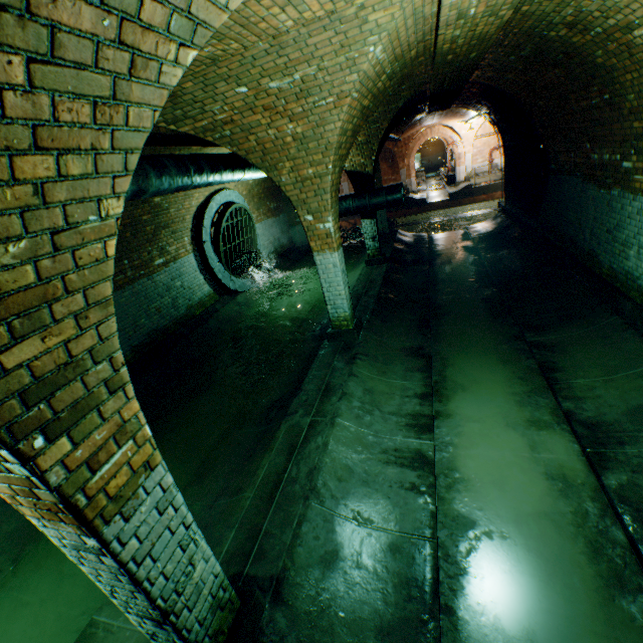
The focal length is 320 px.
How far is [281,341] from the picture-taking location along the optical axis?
8.29 meters

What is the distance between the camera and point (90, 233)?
55.1 inches

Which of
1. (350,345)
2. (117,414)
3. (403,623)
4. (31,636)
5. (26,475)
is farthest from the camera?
(350,345)

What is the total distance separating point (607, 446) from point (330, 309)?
14.6 feet

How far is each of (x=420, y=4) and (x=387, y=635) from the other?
220 inches

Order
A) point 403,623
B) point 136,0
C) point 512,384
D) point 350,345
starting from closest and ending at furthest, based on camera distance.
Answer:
point 136,0 → point 403,623 → point 512,384 → point 350,345

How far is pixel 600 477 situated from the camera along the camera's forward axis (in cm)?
339

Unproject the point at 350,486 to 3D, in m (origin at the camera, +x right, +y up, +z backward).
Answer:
(0.33, -1.93, -3.75)

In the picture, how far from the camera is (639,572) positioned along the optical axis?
8.98ft

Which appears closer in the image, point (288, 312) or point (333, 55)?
point (333, 55)

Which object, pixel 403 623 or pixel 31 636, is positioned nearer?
pixel 403 623

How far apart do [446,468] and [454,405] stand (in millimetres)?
1182

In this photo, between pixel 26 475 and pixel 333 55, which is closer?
pixel 26 475

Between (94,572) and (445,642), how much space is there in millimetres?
2702

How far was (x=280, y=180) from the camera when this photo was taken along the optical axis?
5.21 meters

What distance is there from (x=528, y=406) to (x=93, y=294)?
5255 millimetres

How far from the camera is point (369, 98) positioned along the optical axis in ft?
15.7

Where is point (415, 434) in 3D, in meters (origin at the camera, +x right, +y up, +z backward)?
(1.29, -1.55, -4.42)

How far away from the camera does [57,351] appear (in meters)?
1.37

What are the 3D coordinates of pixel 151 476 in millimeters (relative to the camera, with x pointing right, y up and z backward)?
(-984, -897, -1858)

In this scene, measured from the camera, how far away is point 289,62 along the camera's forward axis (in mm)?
3461

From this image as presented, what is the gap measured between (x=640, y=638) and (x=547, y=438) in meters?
1.95

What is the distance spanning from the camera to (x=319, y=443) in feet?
13.8
